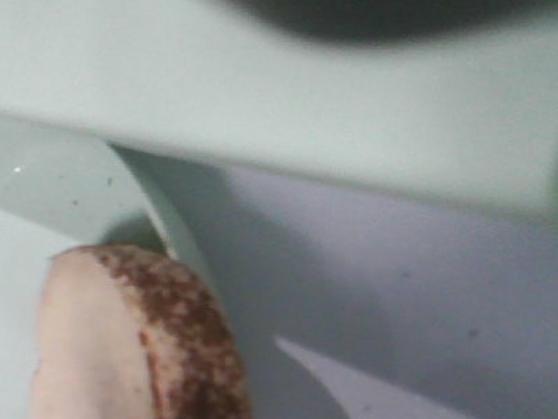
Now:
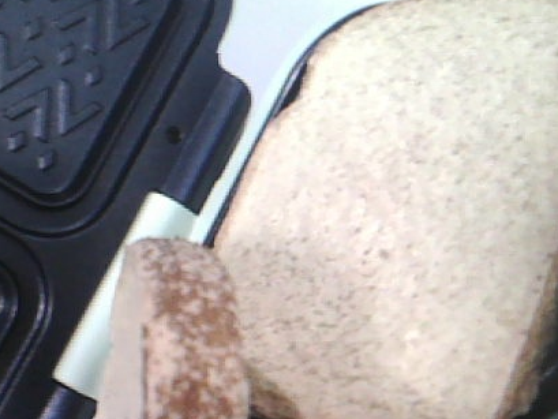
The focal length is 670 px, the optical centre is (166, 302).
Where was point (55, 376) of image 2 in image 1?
out of view
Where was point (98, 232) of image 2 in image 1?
out of view
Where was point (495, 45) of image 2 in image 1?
out of view
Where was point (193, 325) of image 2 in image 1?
moved
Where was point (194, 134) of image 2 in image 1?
out of view
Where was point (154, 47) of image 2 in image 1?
out of view
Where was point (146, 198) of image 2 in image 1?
out of view
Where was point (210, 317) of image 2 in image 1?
moved
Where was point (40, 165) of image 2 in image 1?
out of view
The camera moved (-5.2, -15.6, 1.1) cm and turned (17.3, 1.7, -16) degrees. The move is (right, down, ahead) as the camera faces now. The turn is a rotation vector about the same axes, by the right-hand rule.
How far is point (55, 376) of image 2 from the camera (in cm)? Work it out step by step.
Match in image 1: out of view, so can't triangulate
Depth by eye ~ 23.5 cm
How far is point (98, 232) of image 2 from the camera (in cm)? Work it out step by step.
Match in image 1: out of view, so can't triangulate
Depth by eye ~ 23.7 cm
